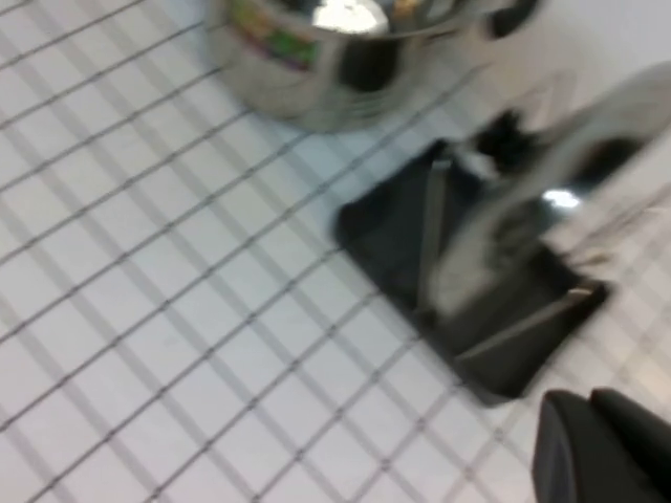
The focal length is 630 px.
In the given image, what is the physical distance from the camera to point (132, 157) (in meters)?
0.50

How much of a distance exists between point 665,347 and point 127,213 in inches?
17.87

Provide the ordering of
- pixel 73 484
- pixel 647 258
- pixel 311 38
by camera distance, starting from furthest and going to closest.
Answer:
pixel 647 258 > pixel 311 38 > pixel 73 484

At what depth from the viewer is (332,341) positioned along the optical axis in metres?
0.48

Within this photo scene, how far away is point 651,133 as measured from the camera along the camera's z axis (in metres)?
0.33

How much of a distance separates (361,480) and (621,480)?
0.38m

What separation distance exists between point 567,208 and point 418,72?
231 millimetres

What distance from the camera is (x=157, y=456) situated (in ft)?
1.37

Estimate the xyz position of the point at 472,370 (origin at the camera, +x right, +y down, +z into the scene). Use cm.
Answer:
(10.4, 7.9, 47.8)

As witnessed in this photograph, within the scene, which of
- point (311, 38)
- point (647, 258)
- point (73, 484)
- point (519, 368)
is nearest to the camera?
point (73, 484)

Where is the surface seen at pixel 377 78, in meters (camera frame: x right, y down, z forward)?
(0.034, -0.144, 0.491)

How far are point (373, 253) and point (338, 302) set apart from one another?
5.4 centimetres

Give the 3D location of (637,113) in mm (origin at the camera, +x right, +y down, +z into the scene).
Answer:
(158, -79, 333)

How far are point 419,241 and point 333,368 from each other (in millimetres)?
134

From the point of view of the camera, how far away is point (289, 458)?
43.6 cm

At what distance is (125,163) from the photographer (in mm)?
498

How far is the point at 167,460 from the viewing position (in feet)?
1.37

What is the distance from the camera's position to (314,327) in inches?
18.86

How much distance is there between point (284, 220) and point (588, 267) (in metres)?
0.27

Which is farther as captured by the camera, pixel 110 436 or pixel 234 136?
pixel 234 136

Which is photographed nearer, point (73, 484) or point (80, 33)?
point (73, 484)

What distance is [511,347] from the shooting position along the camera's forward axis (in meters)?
0.51

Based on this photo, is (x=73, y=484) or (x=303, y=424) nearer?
(x=73, y=484)
